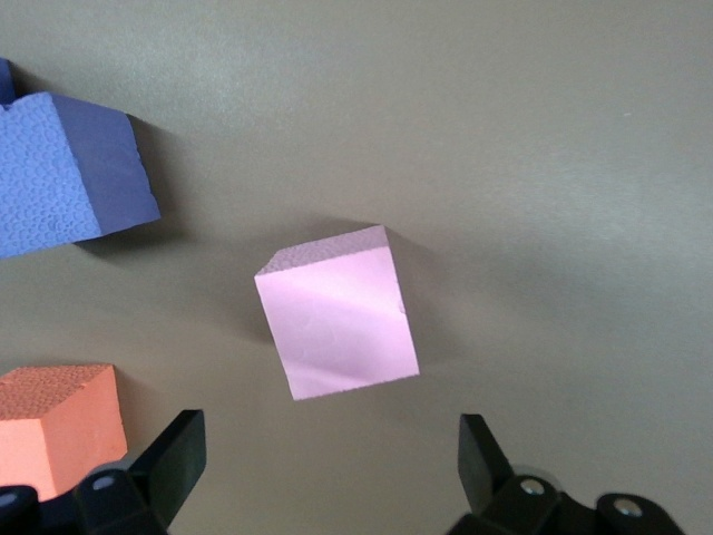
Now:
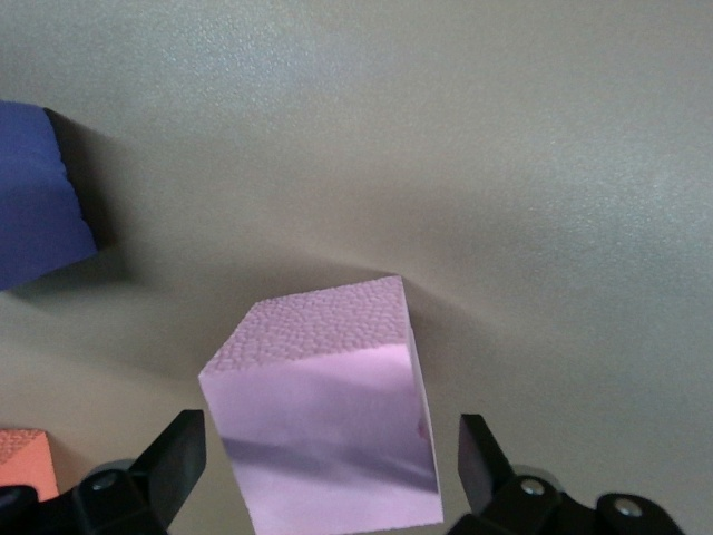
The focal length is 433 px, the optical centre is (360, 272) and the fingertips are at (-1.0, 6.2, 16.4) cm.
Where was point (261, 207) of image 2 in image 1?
[282, 180]
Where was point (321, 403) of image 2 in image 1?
[334, 291]
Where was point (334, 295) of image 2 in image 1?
[337, 238]
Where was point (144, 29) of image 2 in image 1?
[200, 58]
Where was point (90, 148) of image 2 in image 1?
[158, 141]
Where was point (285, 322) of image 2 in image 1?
[305, 252]
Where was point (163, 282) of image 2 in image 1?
[209, 238]
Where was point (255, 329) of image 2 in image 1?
[284, 258]
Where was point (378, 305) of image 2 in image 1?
[368, 237]
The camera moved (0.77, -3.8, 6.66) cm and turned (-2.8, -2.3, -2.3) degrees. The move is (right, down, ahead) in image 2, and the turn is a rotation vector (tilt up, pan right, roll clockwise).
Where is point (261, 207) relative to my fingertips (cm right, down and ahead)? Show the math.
In image 1: (282, 180)
Lens distortion: small
With the camera's turn undone = (282, 180) rotated by (2.8, 2.3, 2.3) degrees = (303, 156)
Parallax in y = 156 - 207 = -51 px
Pixels from centre = 156 - 272 = -116 px
Depth = (focal length × move down - pixels from centre × move ahead) / parallax = (433 × (-3.8) - (-116) × 6.66) / (-51) = (-1645.4 - (-772.56)) / (-51) = -872.84 / (-51) = 17.1 cm
Right of the camera = (x - centre x) × depth / focal length = (261 - 360) × 17.1 / 433 = -3.9 cm
Down from the camera = (y - centre y) × depth / focal length = (207 - 272) × 17.1 / 433 = -2.6 cm
From the fingertips = (right, down, depth) - fingertips = (-3.9, -2.6, 17.1) - (-1.0, 6.2, 16.4) = (-2.9, -8.8, 0.7) cm
Between the fingers? no
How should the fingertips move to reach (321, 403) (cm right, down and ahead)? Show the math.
In image 1: (334, 291)
Lens distortion: small
With the camera's turn undone = (334, 291) rotated by (2.8, 2.3, 2.3) degrees = (351, 269)
Parallax in y = 269 - 403 = -134 px
Pixels from centre = 269 - 272 = -3 px
Depth = (focal length × move down - pixels from centre × move ahead) / parallax = (433 × (-3.8) - (-3) × 6.66) / (-134) = (-1645.4 - (-19.98)) / (-134) = -1625.42 / (-134) = 12.1 cm
Right of the camera = (x - centre x) × depth / focal length = (321 - 360) × 12.1 / 433 = -1.1 cm
Down from the camera = (y - centre y) × depth / focal length = (403 - 272) × 12.1 / 433 = 3.7 cm
From the fingertips = (right, down, depth) - fingertips = (-1.1, 3.7, 12.1) - (-1.0, 6.2, 16.4) = (-0.1, -2.5, -4.3) cm
Between the fingers? no
